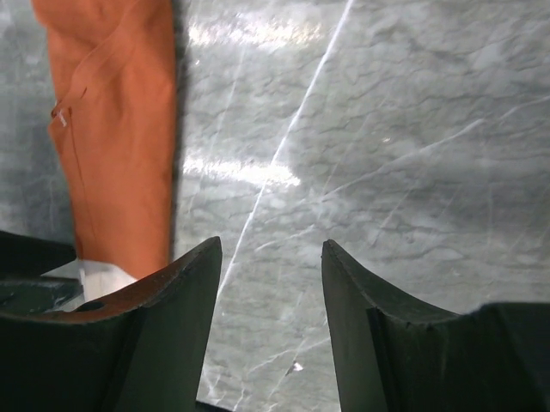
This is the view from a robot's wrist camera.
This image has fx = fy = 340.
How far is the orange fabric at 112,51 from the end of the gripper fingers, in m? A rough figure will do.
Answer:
0.15
